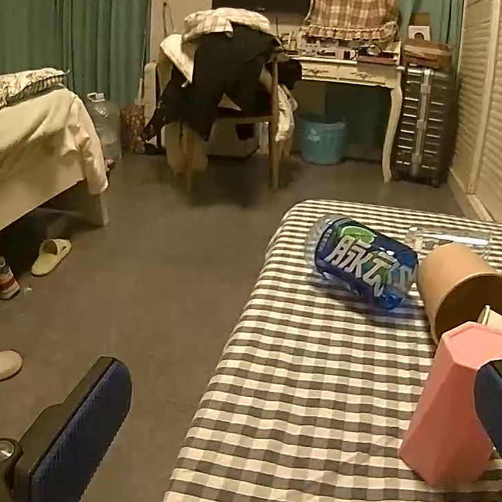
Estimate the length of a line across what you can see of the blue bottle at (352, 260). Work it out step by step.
Physical size ≈ 11.9 cm
Endpoints: (307, 240), (412, 288)
Apparent size = √((412 − 307)² + (288 − 240)²) = 115 px
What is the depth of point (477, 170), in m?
1.97
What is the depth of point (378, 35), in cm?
232.0
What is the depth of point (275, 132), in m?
1.96
